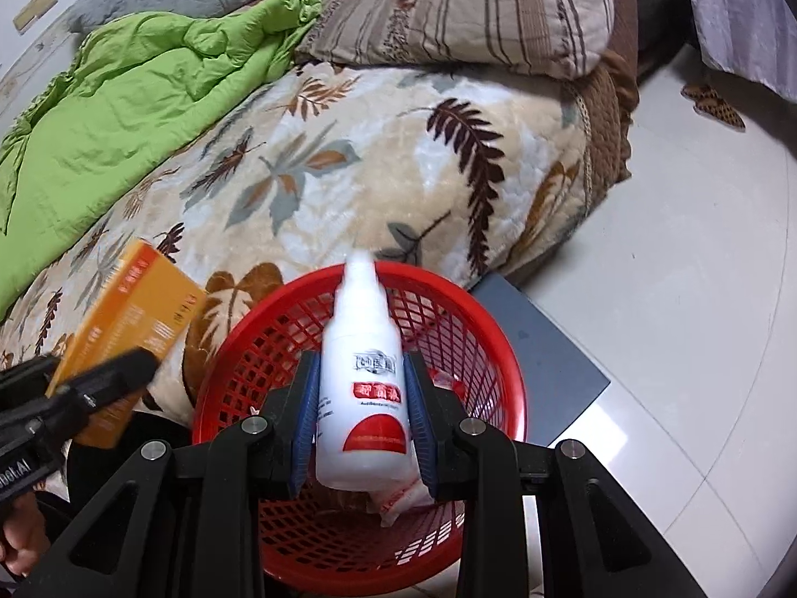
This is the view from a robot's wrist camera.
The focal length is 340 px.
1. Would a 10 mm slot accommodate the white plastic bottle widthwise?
No
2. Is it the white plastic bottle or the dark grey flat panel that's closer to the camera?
The white plastic bottle
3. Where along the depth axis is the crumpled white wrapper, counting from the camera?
~219 mm
